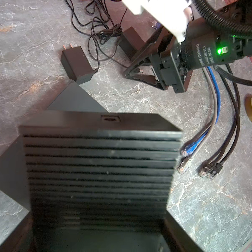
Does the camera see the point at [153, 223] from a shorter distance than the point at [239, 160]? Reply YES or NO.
YES

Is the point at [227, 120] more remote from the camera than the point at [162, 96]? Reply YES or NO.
YES

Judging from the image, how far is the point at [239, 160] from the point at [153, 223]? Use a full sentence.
A string stretched from the point at [239, 160] to the point at [153, 223] would measure 44 cm.

